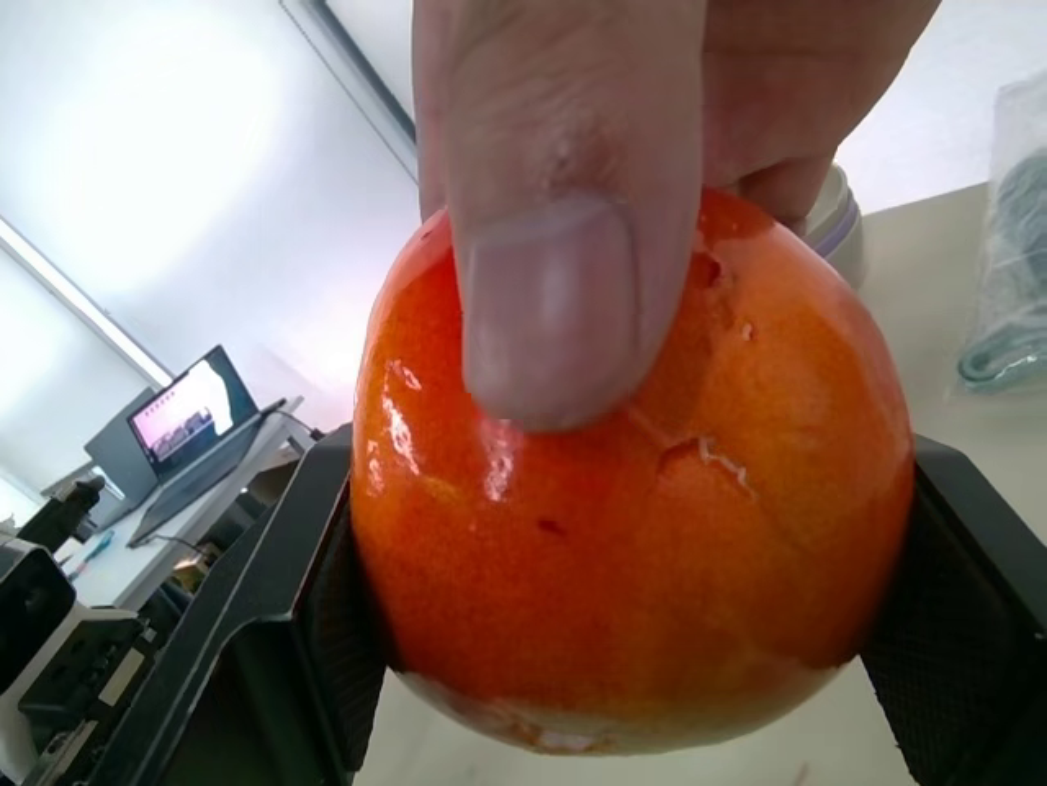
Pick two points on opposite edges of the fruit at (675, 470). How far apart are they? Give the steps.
Physical span ≈ 5.8 cm
Opposite edges: (352, 499), (912, 449)
Span in the image = √((912 − 352)² + (499 − 449)²) = 562 px
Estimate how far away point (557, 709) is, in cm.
6.1
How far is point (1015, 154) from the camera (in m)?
0.42
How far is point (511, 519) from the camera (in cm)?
5.8
